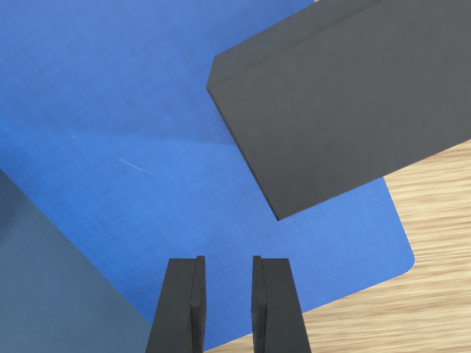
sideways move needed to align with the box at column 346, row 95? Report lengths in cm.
It comes to 2.6 centimeters right.
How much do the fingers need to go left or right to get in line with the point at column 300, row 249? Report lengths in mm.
Approximately 32 millimeters right.
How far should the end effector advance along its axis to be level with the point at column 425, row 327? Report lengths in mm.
About 57 millimeters along the axis.
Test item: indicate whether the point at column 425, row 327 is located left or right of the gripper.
Right, that's it.
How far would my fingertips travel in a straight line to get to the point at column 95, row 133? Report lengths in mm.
About 78 millimeters from the point at column 95, row 133.
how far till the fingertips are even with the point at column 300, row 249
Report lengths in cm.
It's 5.5 centimeters.
